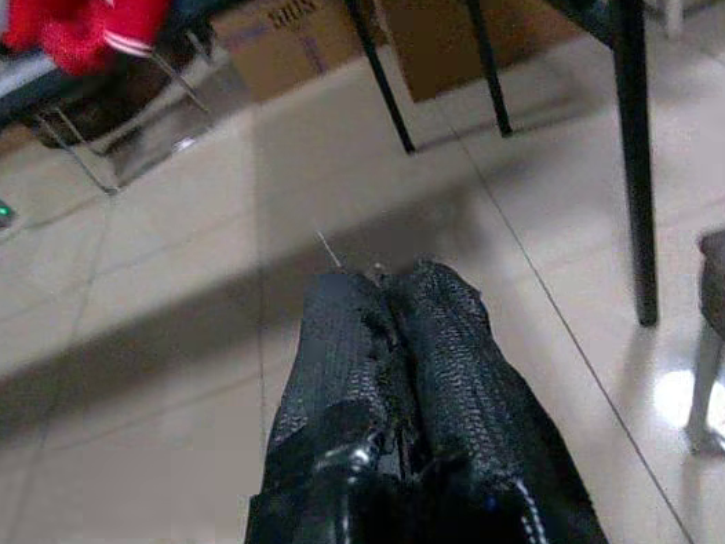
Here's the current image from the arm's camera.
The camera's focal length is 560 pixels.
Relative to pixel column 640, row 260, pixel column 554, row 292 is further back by 20.0 centimetres.
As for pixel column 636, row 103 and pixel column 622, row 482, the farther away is pixel column 622, row 482.
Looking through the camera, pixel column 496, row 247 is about 106.8 centimetres away.
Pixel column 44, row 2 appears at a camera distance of 42.4 centimetres.
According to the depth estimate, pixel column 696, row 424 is 65.2 centimetres from the camera.
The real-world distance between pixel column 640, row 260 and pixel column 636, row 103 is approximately 24.9 centimetres.
